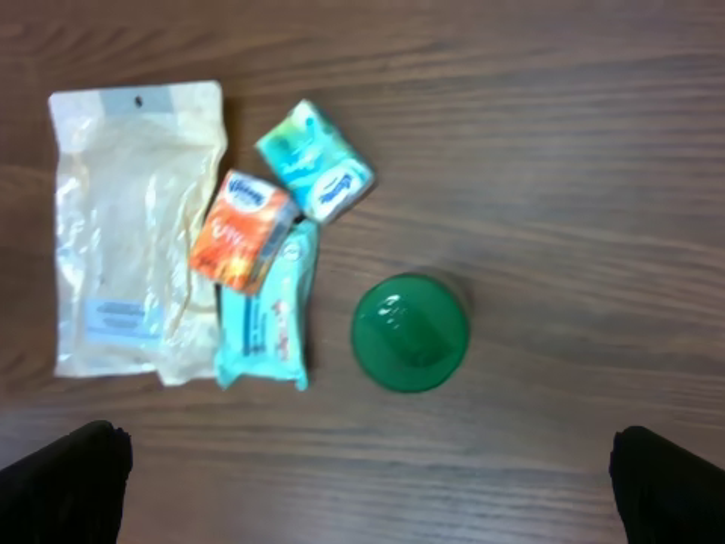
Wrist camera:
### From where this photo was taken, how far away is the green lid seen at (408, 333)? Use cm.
Around 26.7 cm.

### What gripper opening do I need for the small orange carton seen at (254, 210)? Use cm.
Around 5.1 cm, I'd say.

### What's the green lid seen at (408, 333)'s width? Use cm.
I'd put it at 6.4 cm.

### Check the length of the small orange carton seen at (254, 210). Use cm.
I'd guess 7.3 cm.

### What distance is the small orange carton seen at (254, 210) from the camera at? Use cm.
Somewhere near 33.0 cm.

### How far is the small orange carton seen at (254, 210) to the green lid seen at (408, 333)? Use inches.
Straight line: 5.5 in.

